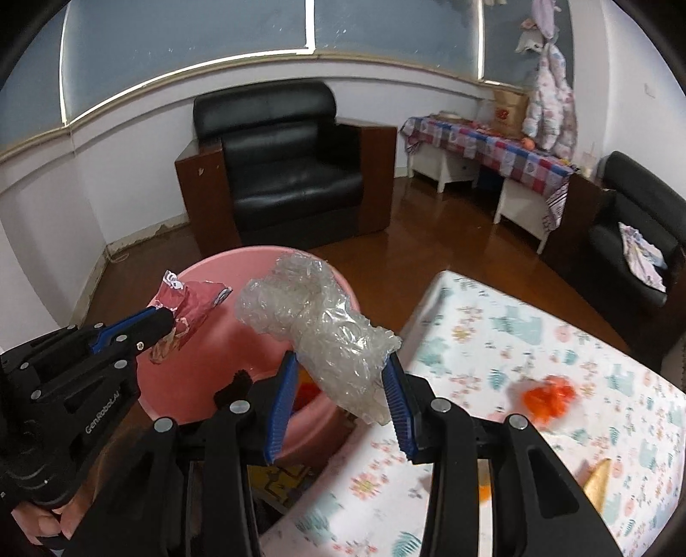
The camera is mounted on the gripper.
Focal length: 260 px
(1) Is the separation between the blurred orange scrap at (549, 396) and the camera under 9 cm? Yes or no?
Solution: no
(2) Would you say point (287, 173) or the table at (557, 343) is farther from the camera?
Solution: point (287, 173)
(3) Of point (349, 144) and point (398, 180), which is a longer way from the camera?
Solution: point (398, 180)
